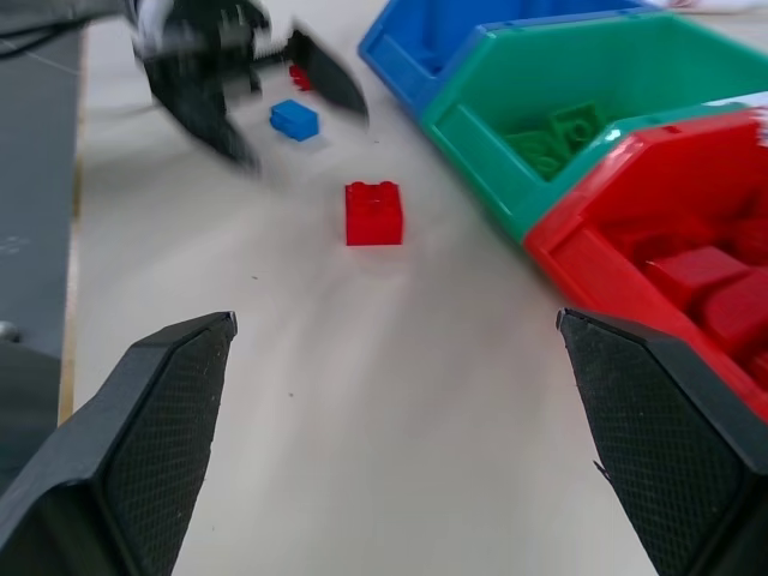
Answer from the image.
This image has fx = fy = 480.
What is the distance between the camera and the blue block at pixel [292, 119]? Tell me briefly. 32.8 cm or so.
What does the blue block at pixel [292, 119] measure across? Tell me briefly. Probably around 2.4 cm.
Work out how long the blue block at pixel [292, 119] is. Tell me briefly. 3.6 cm, roughly.
